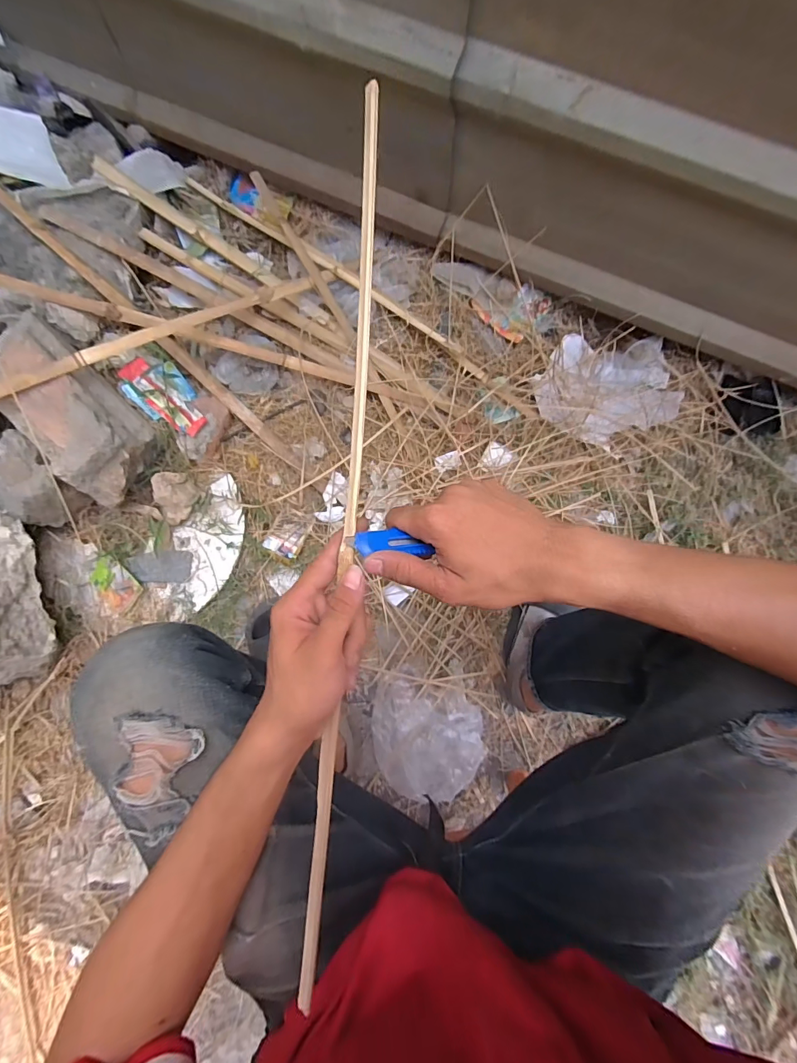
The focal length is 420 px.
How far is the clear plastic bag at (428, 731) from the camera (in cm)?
74.0
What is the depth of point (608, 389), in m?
0.846
